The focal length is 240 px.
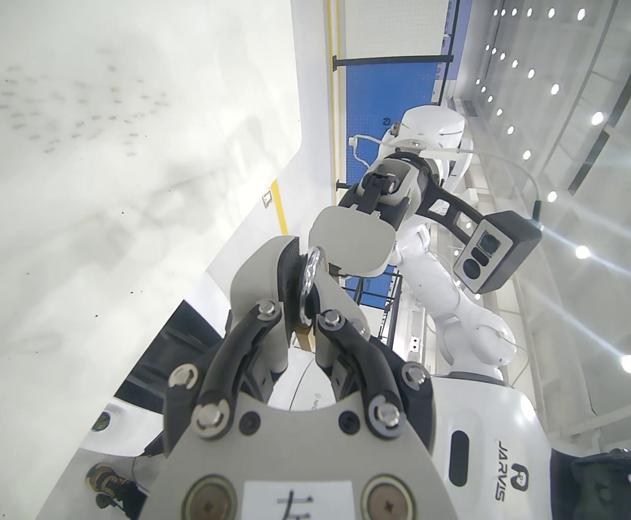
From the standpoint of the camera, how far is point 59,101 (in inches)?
6.36

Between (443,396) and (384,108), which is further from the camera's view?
(384,108)

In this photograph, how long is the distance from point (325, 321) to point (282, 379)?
43.1 centimetres

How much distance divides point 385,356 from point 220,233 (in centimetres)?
37.3

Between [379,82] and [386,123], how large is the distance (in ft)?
1.397

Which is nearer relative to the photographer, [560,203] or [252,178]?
[252,178]

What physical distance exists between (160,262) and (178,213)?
0.067 metres

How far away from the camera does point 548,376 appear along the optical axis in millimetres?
3475

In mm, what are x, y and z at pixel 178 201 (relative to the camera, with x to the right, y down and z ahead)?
(-166, -76, 300)

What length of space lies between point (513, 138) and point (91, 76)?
7.755m

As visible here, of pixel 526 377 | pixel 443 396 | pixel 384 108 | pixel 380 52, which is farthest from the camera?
pixel 526 377

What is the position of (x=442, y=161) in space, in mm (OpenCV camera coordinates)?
(143, -104, 244)

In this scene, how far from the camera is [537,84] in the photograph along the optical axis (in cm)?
450.5

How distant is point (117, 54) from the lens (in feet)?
0.621

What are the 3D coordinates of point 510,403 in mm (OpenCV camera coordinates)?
(334, 235, 362)

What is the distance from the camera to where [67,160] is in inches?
7.02

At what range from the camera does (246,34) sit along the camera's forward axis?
0.335 meters

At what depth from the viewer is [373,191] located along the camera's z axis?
17.3cm

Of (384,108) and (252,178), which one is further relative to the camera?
(384,108)

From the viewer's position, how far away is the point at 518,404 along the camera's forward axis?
36.3 centimetres

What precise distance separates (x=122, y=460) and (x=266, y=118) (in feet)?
4.914

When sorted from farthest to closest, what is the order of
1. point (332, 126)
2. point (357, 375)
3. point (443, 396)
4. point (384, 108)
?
point (332, 126) → point (384, 108) → point (443, 396) → point (357, 375)

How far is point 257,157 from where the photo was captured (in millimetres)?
450
